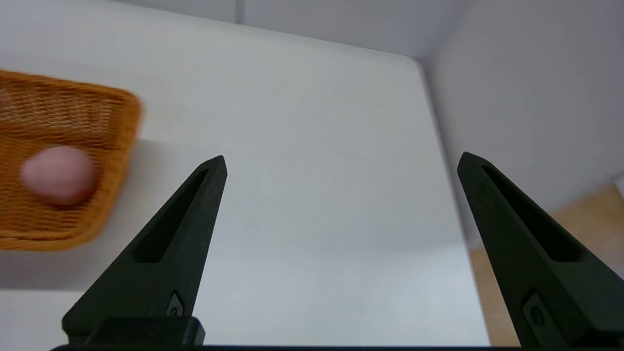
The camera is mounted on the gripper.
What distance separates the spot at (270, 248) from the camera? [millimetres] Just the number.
414
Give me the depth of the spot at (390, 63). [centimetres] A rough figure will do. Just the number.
66
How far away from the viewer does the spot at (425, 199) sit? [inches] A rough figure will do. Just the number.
20
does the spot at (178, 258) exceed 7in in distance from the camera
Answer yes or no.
No
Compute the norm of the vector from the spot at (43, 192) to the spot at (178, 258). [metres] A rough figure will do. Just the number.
0.38
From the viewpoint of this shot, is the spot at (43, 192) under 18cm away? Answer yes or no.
No
